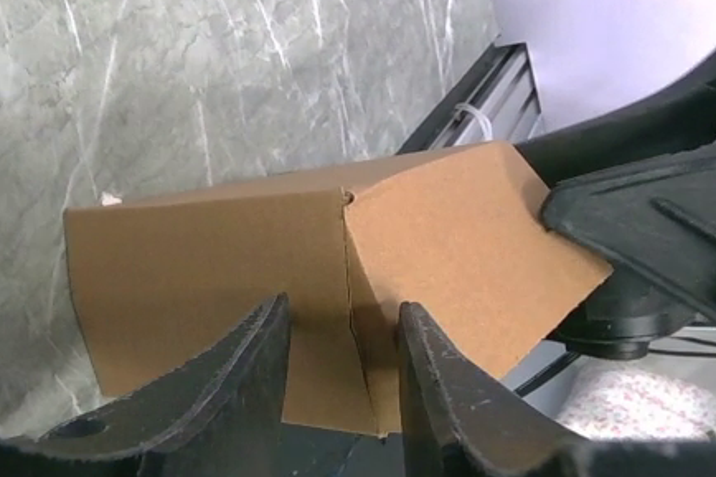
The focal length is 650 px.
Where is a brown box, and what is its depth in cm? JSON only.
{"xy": [433, 228], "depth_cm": 16.9}
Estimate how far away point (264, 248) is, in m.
0.158
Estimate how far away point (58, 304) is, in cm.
19.2
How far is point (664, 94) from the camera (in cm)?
25.0
